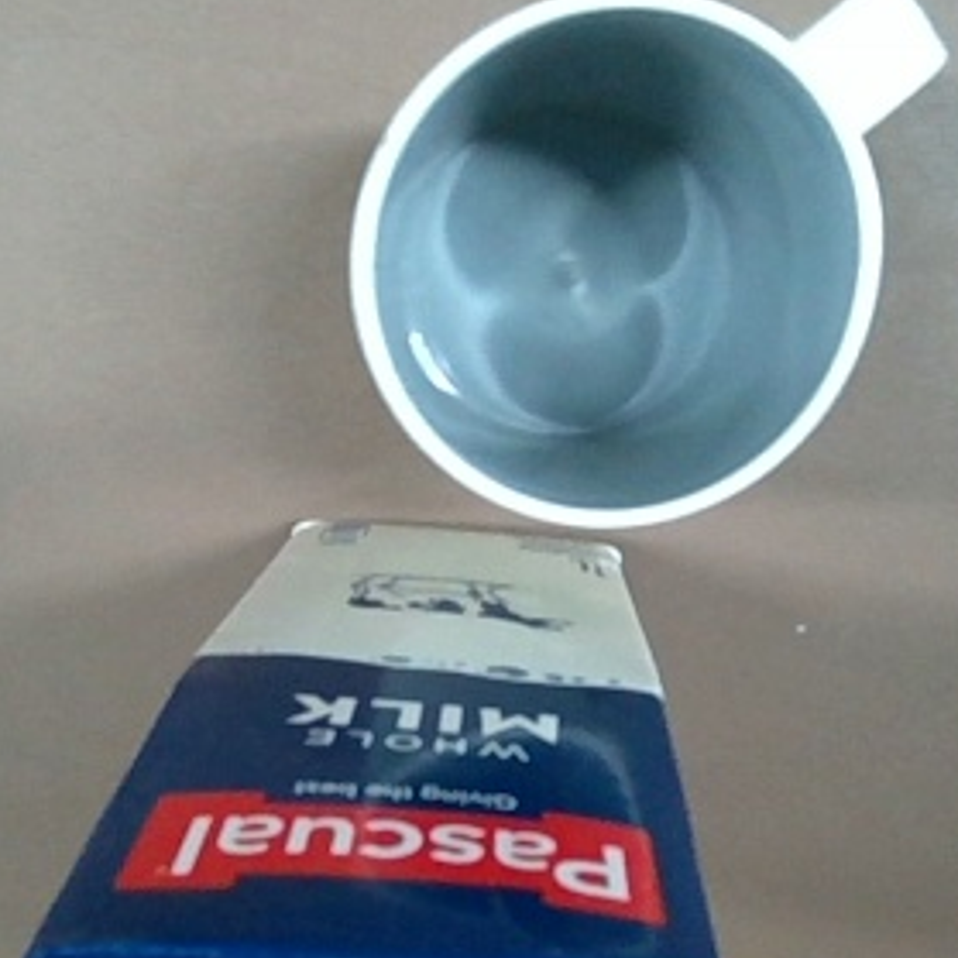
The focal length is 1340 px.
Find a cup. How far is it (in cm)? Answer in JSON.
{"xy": [616, 221], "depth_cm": 29.4}
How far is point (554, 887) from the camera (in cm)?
13.4
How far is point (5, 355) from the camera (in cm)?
30.2
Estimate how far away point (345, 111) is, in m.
0.289
